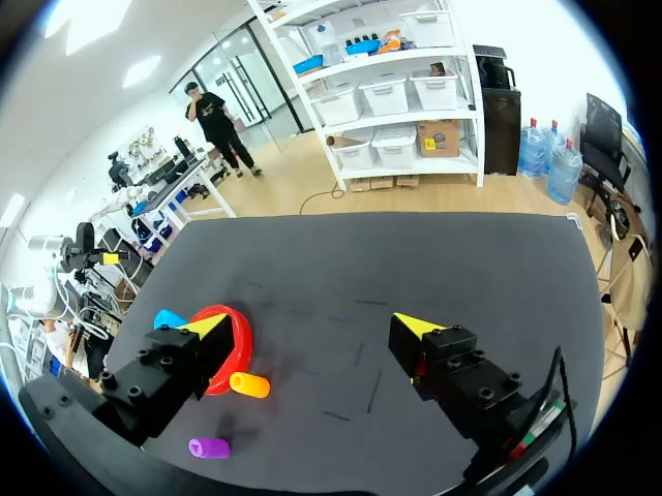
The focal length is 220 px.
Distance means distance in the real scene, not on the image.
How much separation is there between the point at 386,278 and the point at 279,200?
1.873 m

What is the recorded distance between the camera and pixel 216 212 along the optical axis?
2553 mm

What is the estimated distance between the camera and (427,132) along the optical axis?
46.95 inches

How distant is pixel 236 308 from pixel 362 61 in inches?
50.43

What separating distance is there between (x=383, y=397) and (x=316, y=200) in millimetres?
1699

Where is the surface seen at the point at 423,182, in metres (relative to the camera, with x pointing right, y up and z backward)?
(0.765, 0.433, -1.427)

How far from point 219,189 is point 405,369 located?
3.524 metres

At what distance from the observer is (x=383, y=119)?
1.135m

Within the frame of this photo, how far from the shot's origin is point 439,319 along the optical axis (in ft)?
0.750

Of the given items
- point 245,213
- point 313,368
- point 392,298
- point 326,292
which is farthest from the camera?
point 245,213

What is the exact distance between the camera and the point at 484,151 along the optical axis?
991 mm

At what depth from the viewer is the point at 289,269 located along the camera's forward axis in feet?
1.281

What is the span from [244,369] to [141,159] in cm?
447.4

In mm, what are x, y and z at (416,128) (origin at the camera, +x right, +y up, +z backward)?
(669, 775, -1247)

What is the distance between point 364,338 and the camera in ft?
0.837

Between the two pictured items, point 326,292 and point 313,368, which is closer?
point 313,368

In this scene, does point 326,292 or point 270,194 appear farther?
point 270,194

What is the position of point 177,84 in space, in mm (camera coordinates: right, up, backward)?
(-2923, 3267, -2911)

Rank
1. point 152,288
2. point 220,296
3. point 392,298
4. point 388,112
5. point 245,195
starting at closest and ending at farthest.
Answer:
point 392,298
point 220,296
point 152,288
point 388,112
point 245,195

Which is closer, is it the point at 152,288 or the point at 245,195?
the point at 152,288

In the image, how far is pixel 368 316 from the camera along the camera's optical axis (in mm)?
273

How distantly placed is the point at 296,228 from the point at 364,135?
127.7 cm

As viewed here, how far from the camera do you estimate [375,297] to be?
0.288 m
